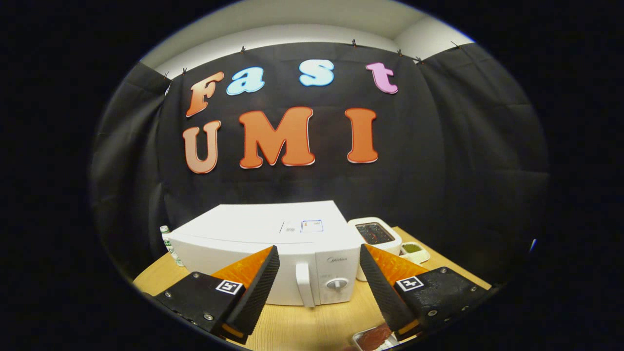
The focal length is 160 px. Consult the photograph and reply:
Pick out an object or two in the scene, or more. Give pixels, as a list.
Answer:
- microwave [286, 276]

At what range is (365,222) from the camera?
46.9 cm

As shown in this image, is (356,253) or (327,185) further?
(327,185)

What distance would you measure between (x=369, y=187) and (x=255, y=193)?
0.54 meters

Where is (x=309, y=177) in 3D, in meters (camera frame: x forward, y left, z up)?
(0.709, 0.031, 0.024)

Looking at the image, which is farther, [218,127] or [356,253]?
[218,127]

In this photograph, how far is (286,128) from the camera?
0.67 metres

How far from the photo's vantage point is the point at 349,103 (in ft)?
2.19

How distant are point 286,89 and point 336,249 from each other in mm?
786

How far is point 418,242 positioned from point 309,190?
1.739 ft

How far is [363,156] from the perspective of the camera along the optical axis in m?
0.70

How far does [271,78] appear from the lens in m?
0.64

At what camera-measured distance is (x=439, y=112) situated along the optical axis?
0.69 meters

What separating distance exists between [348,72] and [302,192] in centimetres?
76.5

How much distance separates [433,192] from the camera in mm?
730

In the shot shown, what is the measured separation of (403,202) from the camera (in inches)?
28.95

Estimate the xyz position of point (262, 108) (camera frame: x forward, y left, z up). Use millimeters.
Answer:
(658, 258, 399)

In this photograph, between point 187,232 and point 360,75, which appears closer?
point 187,232
